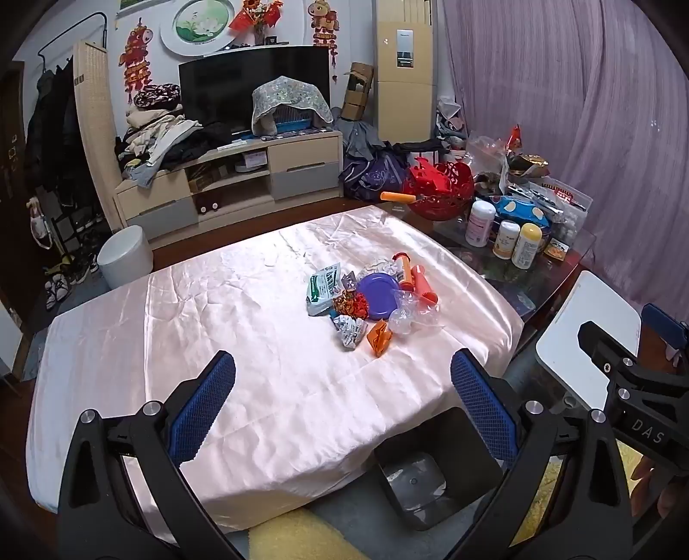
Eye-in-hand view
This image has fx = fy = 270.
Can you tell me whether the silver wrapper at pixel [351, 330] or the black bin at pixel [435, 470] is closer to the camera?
the silver wrapper
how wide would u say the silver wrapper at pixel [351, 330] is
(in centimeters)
4.2 cm
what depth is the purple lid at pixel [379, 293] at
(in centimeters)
42.2 cm
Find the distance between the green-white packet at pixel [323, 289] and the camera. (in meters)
0.466 m
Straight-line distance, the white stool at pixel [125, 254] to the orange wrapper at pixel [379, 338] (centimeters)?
123.8 cm
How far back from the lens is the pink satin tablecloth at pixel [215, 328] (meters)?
0.416 m
